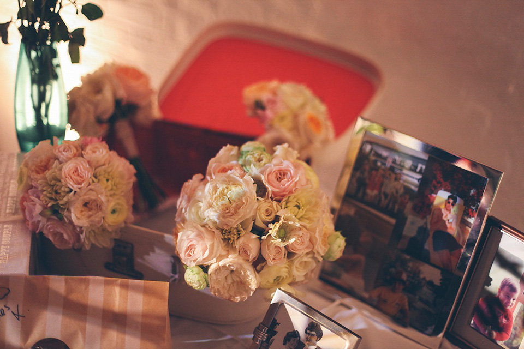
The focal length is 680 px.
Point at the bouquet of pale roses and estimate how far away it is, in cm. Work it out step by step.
Position in the image: (254, 223)
Endpoints: (177, 249), (326, 197)
Apparent span = sqrt((326 - 177)**2 + (249 - 197)**2) = 158 px
Real span ~ 18.8 cm
Distance = focal length * real span / apparent span = 680 * 18.8 / 158 = 80.9 cm
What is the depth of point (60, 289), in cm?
79.8
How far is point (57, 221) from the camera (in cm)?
86.8
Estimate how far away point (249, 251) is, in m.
0.800
